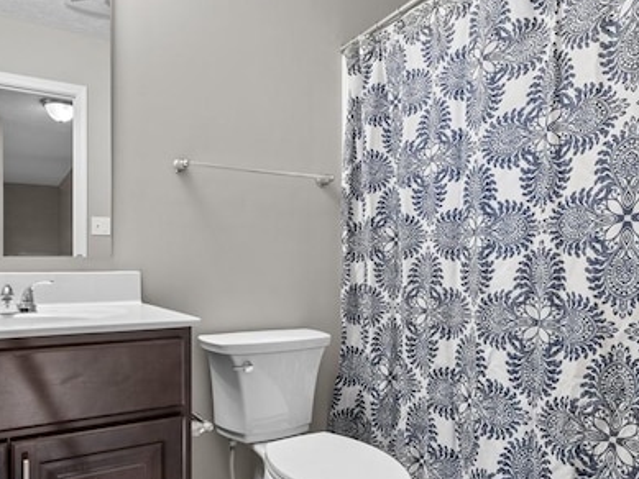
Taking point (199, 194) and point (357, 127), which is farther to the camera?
point (357, 127)

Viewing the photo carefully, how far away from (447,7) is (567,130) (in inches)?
25.1

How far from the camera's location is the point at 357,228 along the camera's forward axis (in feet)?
6.79

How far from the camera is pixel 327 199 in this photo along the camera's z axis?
2.11 meters

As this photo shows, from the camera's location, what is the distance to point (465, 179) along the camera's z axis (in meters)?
1.63

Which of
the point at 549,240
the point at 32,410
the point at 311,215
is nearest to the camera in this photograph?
the point at 32,410

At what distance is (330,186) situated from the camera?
2121mm

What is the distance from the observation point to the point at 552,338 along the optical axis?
136 cm

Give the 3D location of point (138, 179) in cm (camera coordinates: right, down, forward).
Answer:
(-62, -20, 164)

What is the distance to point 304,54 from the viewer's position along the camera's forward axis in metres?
2.08

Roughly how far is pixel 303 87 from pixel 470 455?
1485 mm

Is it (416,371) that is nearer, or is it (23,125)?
(23,125)

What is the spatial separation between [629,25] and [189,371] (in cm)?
132

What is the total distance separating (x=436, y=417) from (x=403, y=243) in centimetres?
60

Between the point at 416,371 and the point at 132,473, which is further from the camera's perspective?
the point at 416,371

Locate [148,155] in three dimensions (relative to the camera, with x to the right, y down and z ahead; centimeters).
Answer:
(-60, -29, 167)

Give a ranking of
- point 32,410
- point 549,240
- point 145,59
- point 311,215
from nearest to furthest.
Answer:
point 32,410
point 549,240
point 145,59
point 311,215

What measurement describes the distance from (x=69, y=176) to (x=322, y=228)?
1003mm

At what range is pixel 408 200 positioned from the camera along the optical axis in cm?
182

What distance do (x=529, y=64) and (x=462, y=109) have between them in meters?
0.23

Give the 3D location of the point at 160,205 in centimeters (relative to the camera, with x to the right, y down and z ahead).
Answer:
(-56, -12, 168)

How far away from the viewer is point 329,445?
1490 mm

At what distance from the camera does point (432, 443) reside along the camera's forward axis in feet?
5.42
